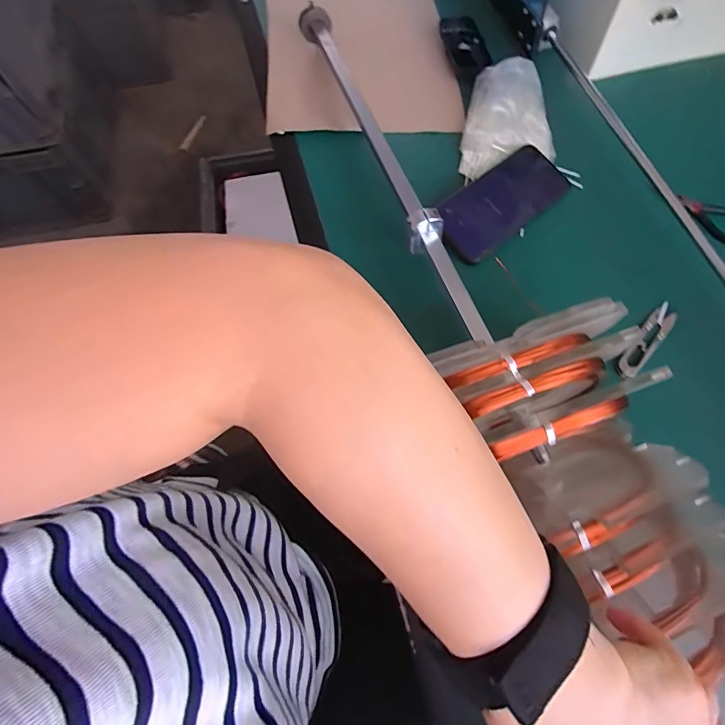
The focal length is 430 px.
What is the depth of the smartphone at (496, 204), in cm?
47.7
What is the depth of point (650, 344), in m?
0.416
